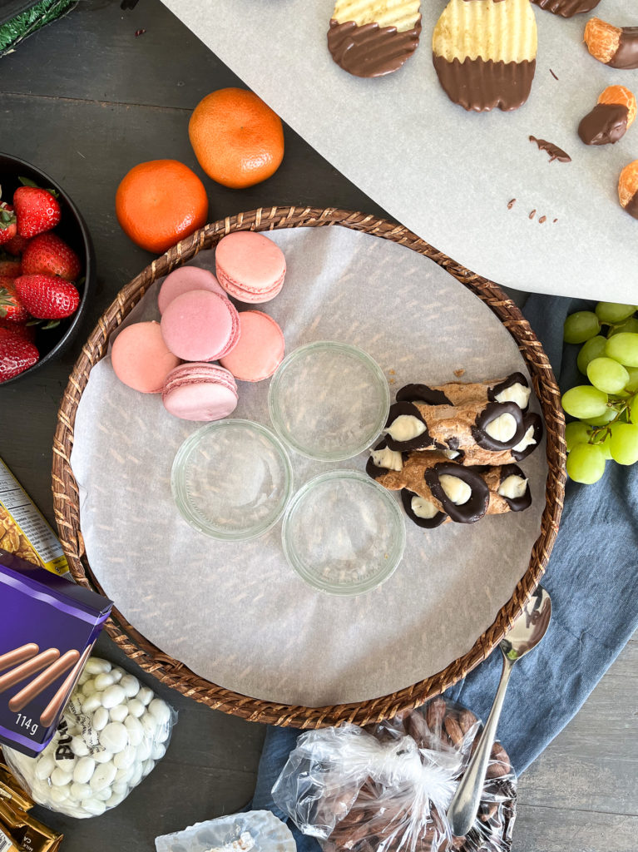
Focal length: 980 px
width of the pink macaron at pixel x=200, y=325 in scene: 4 cm
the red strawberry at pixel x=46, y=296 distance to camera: 57 cm
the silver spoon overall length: 16 cm
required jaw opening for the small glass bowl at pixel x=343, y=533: 8 cm
